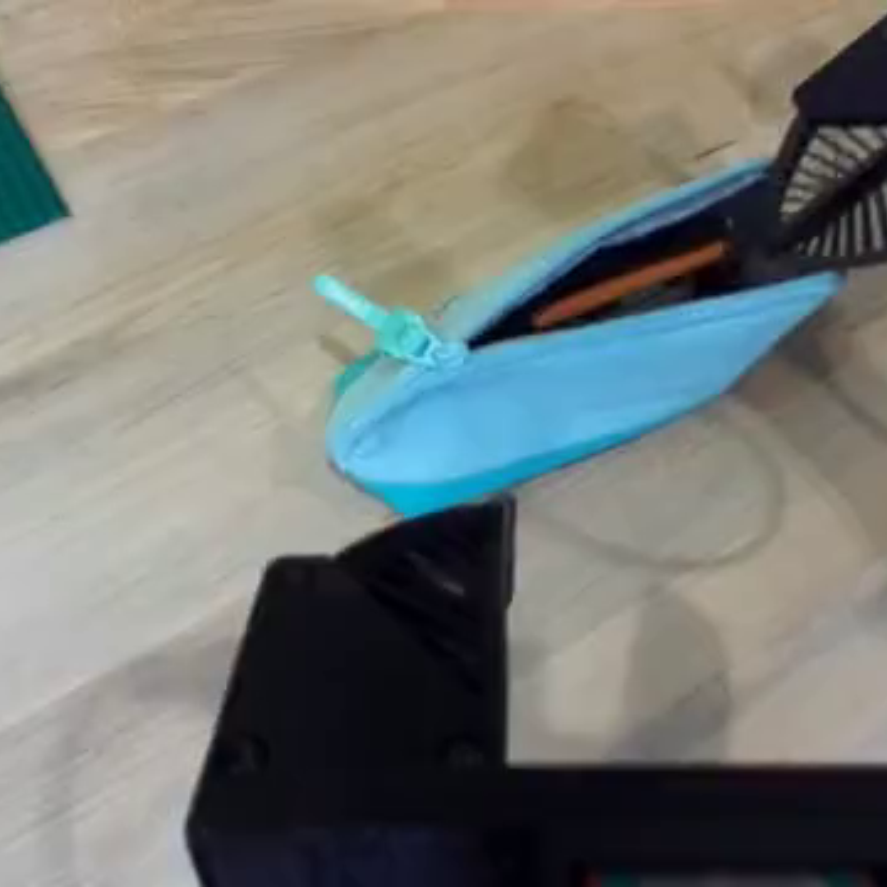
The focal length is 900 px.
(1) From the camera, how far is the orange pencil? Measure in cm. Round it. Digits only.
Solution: 41
